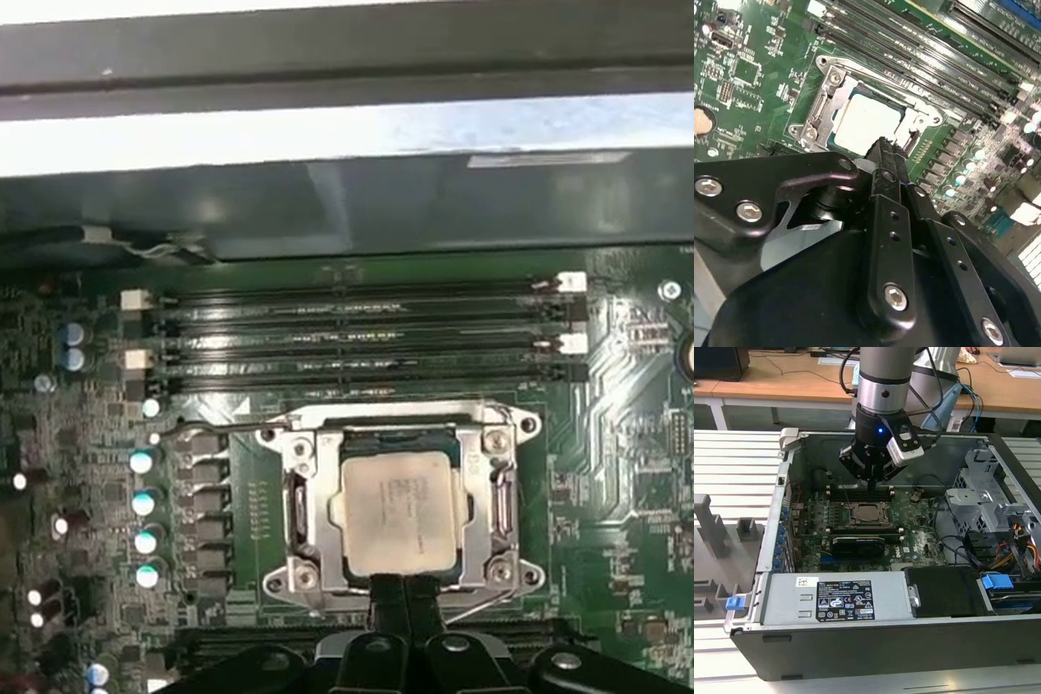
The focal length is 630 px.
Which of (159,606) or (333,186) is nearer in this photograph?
(333,186)

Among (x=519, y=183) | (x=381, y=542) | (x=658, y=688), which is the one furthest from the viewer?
(x=381, y=542)

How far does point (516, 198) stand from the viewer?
15.6 centimetres

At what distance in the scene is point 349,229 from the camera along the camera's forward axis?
0.613ft

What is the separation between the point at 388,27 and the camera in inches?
3.03

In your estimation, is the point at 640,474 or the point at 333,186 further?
the point at 640,474

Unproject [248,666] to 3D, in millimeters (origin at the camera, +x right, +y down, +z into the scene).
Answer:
(-16, 53, 104)

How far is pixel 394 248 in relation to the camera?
0.714 feet

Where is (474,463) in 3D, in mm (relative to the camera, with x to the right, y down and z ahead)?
(45, 41, 220)

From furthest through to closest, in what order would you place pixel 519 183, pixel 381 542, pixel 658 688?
pixel 381 542, pixel 519 183, pixel 658 688

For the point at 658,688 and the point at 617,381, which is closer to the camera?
the point at 658,688

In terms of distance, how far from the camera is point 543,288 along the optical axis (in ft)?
0.722

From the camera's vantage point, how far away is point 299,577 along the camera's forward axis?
224 millimetres

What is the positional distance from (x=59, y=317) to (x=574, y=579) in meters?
0.211

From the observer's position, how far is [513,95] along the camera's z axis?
0.078 metres

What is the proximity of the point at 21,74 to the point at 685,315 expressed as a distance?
218 mm

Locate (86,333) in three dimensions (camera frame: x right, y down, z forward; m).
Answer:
(-0.094, -0.005, 0.228)

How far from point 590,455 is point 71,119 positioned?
201mm

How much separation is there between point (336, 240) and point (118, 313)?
0.088 meters

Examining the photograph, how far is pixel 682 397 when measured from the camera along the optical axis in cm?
22.3

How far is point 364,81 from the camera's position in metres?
0.079

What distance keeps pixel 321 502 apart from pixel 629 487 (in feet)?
0.366

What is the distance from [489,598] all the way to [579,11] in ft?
0.653
